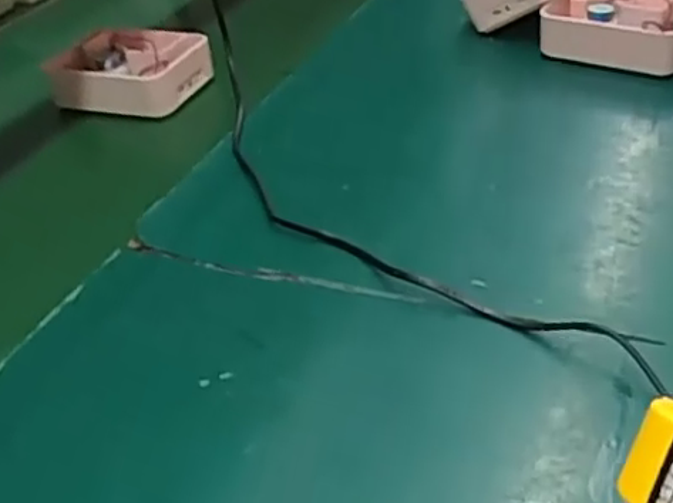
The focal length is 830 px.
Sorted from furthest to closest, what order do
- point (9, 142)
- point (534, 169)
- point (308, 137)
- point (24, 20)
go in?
point (24, 20) → point (9, 142) → point (308, 137) → point (534, 169)

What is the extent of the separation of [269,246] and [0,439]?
0.637ft

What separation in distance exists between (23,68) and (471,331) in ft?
2.385

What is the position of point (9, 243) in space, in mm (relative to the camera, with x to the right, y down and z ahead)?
(-318, -9, 844)

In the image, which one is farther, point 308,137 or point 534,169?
point 308,137

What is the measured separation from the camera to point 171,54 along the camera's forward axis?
0.770 m

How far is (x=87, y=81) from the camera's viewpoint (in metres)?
0.755

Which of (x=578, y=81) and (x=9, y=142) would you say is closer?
(x=578, y=81)

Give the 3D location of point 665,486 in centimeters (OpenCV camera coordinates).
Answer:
(8.4, 6.0, 21.1)

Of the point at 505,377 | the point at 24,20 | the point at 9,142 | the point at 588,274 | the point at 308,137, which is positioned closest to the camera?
the point at 505,377

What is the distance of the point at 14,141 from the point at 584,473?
2.060 ft

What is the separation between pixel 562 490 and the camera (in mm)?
381

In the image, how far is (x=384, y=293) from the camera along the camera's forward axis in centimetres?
50.5

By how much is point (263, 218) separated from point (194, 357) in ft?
0.441

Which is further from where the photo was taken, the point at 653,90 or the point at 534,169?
the point at 653,90

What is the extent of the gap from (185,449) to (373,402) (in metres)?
0.097

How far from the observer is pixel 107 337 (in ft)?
1.664

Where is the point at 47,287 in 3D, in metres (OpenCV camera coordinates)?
(-0.291, 0.035, 0.875)

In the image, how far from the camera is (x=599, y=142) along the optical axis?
0.615 metres

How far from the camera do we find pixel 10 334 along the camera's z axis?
0.867 m

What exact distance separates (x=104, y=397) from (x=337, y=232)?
0.587ft

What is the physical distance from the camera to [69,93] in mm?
771

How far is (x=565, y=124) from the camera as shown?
64.1 centimetres
